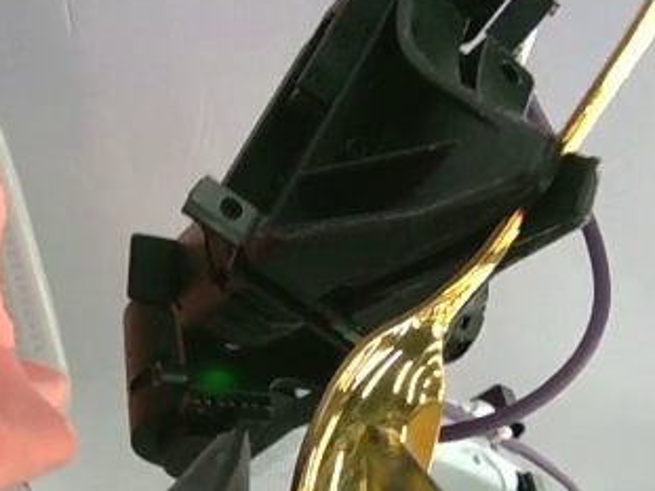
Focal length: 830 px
The estimated depth of the spot at pixel column 74, row 165 from the camera is 773mm.
Between the spot at pixel column 363, row 281 and the spot at pixel column 154, row 148, the nearer to the camera turns out to be the spot at pixel column 363, row 281.
Measured in 3D, the distance from the spot at pixel column 363, row 281 to the spot at pixel column 118, row 439 is 689mm.
For the spot at pixel column 11, row 239 versus the spot at pixel column 118, row 439, closer to the camera is the spot at pixel column 11, row 239.
The actual distance between the spot at pixel column 112, row 60 and the spot at pixel column 154, row 148 is close to 85mm.
